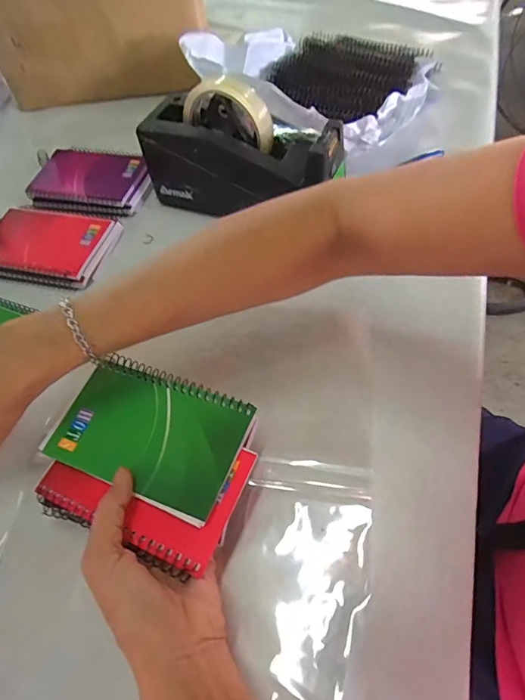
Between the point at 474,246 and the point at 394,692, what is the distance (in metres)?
0.254

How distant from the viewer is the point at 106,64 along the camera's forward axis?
0.625 m

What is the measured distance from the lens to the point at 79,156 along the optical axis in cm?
55.1

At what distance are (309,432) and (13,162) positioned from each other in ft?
1.725

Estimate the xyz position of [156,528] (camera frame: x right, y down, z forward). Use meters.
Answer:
(-0.066, 0.111, 0.287)

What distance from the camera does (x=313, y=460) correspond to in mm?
346

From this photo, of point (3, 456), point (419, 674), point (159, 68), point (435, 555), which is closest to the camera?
point (419, 674)

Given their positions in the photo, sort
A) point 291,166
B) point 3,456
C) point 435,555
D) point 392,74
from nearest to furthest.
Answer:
point 435,555 < point 3,456 < point 291,166 < point 392,74

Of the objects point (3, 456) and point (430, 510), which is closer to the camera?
point (430, 510)

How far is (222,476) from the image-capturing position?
11.77 inches

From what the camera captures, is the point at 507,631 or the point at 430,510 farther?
the point at 507,631

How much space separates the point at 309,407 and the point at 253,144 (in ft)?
0.860

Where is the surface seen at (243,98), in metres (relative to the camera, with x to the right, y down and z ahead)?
(-0.017, -0.228, 0.418)

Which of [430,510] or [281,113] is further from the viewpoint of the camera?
[281,113]

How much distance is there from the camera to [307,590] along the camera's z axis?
295mm

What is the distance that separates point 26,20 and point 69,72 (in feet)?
0.252

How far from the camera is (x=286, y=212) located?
291 mm

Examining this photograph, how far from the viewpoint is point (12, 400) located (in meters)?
0.299

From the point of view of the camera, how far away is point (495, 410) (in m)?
1.173

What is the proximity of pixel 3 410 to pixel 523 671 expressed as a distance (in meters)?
0.433

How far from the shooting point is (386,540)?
307 millimetres

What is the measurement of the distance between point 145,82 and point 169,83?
34mm

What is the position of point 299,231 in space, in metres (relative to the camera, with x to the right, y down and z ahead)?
(0.023, -0.073, 0.286)
